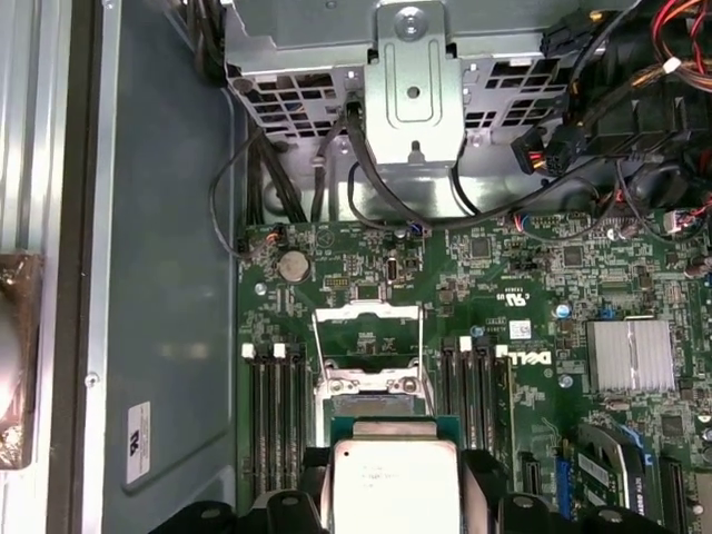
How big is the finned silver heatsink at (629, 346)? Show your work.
Real size ≈ 4.2 cm
Edges: (628, 319), (632, 390)
Size in pixels = sqrt((632 - 628)^2 + (390 - 319)^2) = 71 px
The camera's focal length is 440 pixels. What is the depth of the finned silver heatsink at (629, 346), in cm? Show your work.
Distance = focal length * real size / size in pixels = 440 * 4.2 / 71 = 26.0 cm
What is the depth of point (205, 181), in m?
0.257
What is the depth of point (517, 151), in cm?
25.3
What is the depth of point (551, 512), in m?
0.100
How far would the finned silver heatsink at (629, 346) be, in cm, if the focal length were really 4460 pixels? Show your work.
Distance = focal length * real size / size in pixels = 4460 * 4.2 / 71 = 263.8 cm
